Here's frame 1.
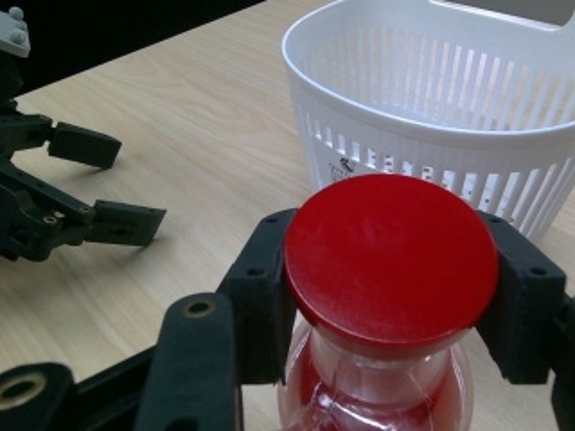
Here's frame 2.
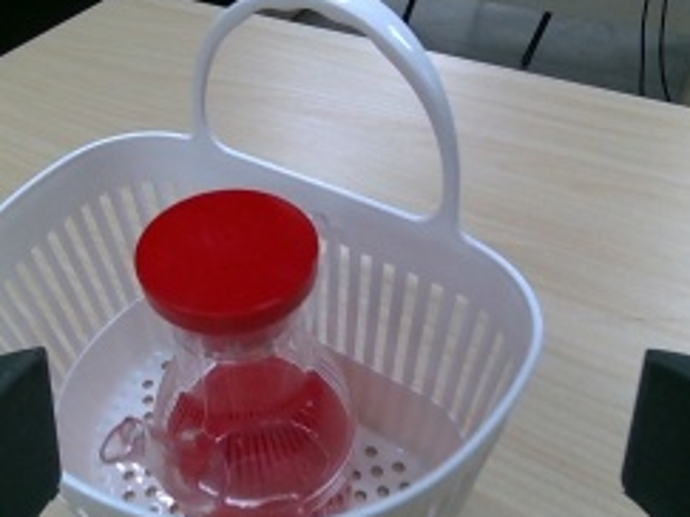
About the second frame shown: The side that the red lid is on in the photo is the left.
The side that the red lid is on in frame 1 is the right.
